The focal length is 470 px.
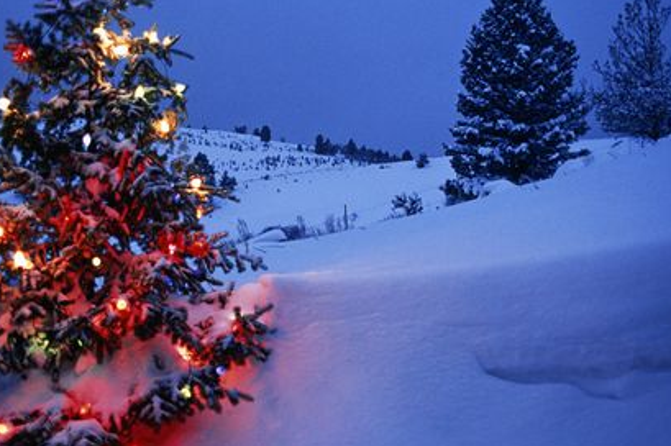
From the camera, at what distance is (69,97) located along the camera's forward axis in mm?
3178

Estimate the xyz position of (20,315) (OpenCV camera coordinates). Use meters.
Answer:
(-2.01, 0.60, 2.81)

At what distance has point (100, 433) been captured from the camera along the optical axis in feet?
9.04

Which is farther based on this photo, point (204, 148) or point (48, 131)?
point (204, 148)

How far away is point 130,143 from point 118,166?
186mm

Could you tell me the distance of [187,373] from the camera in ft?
10.4

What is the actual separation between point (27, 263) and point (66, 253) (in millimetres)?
253

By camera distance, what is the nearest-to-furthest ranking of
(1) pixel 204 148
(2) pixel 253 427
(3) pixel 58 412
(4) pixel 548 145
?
(3) pixel 58 412
(2) pixel 253 427
(4) pixel 548 145
(1) pixel 204 148

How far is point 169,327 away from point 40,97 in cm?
201

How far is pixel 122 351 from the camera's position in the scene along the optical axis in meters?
3.41

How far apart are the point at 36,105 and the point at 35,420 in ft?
7.16

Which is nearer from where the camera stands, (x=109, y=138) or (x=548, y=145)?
(x=109, y=138)

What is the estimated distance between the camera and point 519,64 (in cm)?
1821

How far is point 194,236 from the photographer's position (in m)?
3.48

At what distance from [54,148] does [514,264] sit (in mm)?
4175

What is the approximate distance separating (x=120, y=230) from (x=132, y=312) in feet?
2.20

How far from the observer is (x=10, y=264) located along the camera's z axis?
3013 mm

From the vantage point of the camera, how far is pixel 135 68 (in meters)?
3.47

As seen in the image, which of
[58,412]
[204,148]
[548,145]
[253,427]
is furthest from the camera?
[204,148]

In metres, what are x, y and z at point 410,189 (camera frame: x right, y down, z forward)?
(3.75, -1.79, 24.89)

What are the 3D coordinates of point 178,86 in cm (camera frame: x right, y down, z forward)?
(-130, -113, 367)

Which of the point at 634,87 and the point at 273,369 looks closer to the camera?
the point at 273,369

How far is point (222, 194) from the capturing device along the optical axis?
3890 millimetres
